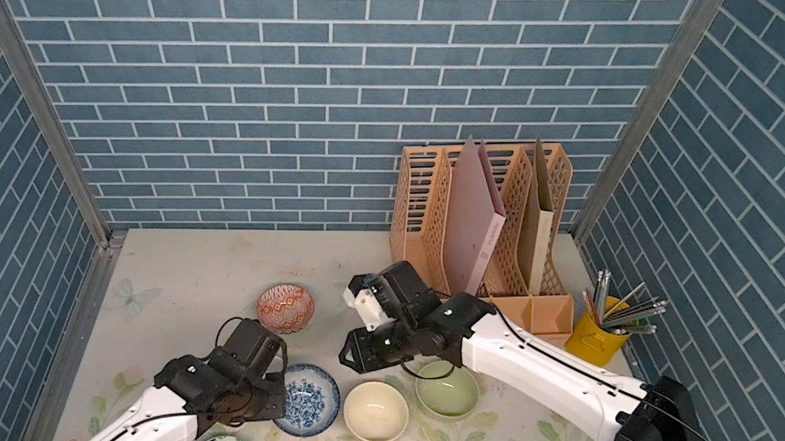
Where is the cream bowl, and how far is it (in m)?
(376, 413), 0.925 m
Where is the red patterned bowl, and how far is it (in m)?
(285, 308), 1.078 m
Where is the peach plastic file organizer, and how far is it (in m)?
(416, 234), 1.200 m
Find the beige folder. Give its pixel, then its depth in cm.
(536, 235), 89.7 cm
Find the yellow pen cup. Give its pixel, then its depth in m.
(592, 342), 0.951 m
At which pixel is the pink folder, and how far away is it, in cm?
(471, 247), 94.3 cm
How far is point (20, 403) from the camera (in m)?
0.944
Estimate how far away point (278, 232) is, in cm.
126.8
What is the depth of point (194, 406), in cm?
53.1
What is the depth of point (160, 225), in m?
1.254
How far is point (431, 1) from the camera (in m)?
0.856
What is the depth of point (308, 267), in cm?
117.0
